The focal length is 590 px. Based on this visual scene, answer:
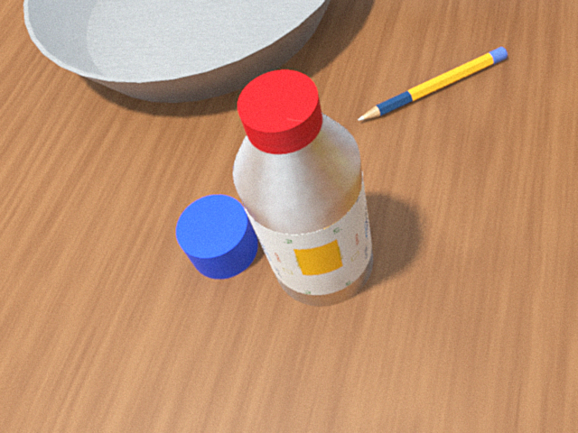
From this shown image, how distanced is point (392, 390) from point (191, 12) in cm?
31.6

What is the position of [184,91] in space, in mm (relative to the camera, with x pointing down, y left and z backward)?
(-80, 67, -380)

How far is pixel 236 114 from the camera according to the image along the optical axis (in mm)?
390

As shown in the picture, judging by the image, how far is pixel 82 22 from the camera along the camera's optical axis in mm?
460

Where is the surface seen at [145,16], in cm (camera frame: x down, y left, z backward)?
(-15.4, 11.0, -45.5)

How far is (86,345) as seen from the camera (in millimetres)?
321

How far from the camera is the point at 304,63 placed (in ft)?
1.323

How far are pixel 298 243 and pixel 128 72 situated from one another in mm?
241

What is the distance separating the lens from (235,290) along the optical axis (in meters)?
0.322

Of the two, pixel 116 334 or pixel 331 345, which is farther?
pixel 116 334

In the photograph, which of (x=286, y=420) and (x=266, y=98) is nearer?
(x=266, y=98)

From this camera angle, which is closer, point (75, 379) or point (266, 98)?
point (266, 98)

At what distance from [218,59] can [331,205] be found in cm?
22.0

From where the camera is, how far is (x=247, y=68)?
37.0 cm

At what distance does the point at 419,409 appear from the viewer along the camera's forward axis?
27.3cm

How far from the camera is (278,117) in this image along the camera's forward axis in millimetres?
210

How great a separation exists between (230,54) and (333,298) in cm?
20.4
